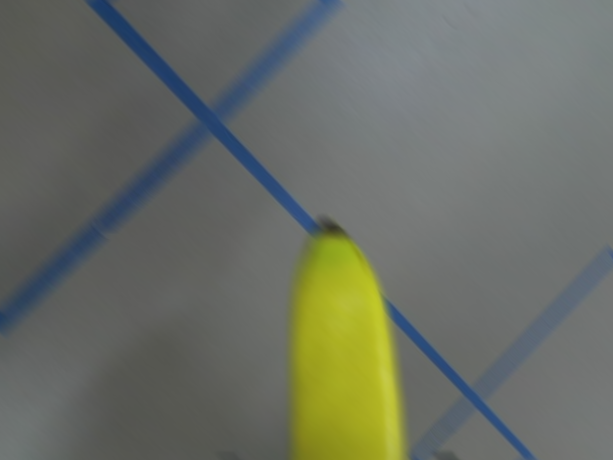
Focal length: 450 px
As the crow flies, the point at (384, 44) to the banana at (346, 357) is 267mm.
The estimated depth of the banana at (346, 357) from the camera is 146mm.
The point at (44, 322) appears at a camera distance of 314mm.
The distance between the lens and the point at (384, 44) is 338mm.
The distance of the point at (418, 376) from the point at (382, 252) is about 146mm.
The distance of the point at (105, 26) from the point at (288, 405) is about 328mm.
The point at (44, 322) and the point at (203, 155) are 160mm apart.
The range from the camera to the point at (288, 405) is 407mm.
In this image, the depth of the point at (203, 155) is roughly 318mm.
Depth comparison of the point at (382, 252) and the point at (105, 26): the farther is the point at (382, 252).
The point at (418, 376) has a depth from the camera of 450mm.
